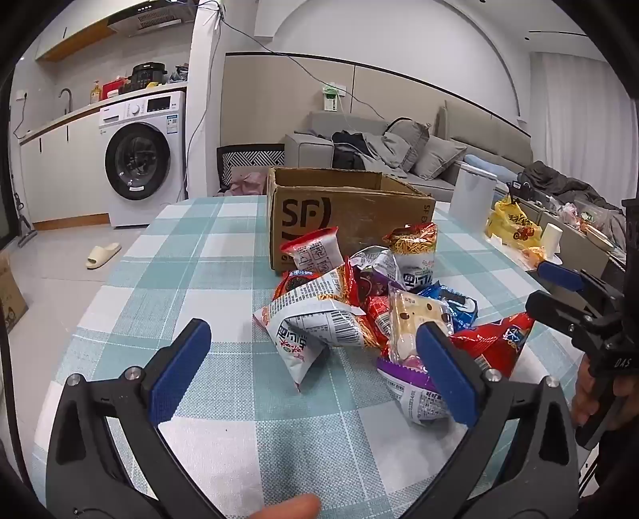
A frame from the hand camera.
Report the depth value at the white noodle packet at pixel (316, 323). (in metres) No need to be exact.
0.2 metres
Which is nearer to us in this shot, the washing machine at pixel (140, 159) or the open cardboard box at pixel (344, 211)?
The open cardboard box
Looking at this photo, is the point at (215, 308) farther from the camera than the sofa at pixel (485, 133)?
No
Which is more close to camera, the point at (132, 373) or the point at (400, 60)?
The point at (132, 373)
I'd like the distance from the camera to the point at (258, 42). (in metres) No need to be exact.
1.5 metres
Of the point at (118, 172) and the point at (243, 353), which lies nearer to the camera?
The point at (243, 353)
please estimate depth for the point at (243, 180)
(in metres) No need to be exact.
2.1 metres
